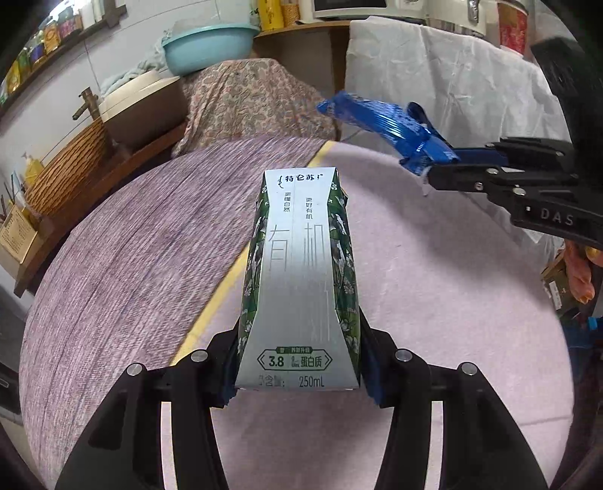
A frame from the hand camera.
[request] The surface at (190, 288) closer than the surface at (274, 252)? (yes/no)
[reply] no
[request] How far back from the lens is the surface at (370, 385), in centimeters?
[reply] 7.4 centimetres
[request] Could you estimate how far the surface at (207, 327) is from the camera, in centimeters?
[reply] 16.1 centimetres
